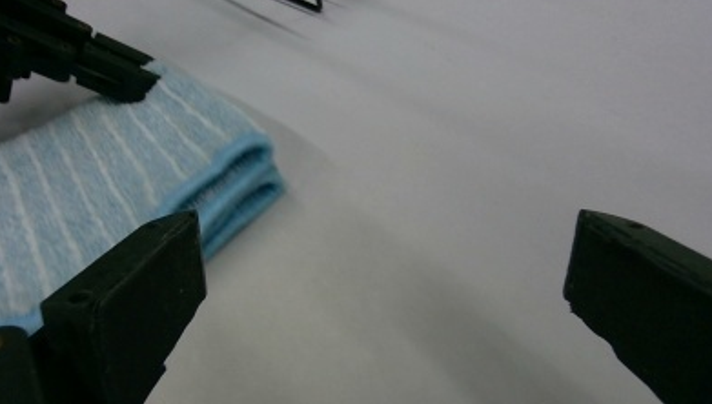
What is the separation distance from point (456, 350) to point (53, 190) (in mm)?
195

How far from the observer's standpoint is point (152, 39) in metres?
0.29

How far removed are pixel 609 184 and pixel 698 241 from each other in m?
0.04

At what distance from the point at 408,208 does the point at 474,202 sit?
29mm

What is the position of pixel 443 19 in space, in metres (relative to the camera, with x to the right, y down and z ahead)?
(0.055, -0.116, 0.250)

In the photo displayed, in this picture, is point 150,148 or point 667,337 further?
point 150,148

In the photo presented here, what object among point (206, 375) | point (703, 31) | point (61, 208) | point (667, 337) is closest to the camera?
point (667, 337)

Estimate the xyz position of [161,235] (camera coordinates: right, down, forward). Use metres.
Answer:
(-0.038, 0.007, 0.076)

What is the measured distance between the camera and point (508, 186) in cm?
17.6

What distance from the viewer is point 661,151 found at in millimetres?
174

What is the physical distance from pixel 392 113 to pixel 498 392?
0.455 feet

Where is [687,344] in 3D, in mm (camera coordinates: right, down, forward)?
(55, 24, 66)

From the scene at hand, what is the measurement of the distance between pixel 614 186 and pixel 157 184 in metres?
0.20

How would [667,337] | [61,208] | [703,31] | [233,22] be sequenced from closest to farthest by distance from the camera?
[667,337], [61,208], [703,31], [233,22]

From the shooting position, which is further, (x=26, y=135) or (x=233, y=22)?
(x=233, y=22)

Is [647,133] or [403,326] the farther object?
[647,133]

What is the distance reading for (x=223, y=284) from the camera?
0.17 metres

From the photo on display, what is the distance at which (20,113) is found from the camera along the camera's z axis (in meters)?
0.27

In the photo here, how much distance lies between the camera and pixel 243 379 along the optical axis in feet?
0.48

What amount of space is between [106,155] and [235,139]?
70 millimetres

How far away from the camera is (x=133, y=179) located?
181 millimetres

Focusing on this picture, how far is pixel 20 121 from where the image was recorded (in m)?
0.26

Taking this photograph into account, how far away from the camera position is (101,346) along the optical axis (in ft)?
0.19
